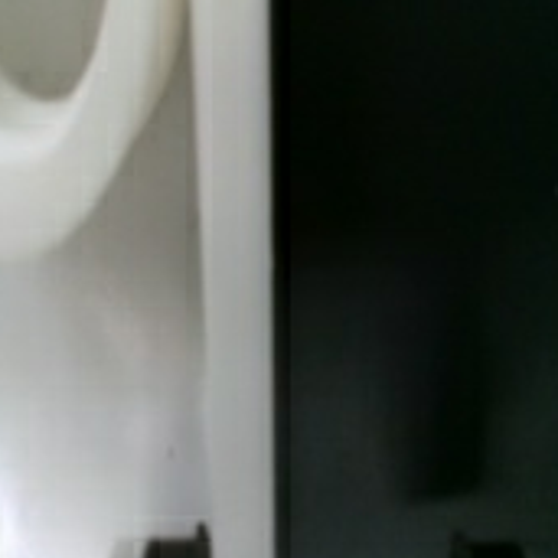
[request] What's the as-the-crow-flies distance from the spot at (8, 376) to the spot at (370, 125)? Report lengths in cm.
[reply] 7 cm.
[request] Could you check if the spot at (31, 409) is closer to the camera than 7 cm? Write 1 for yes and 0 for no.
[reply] 0
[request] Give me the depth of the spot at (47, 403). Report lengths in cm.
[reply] 9 cm.
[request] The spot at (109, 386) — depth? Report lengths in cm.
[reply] 9 cm.
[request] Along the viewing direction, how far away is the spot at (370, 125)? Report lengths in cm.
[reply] 9 cm.
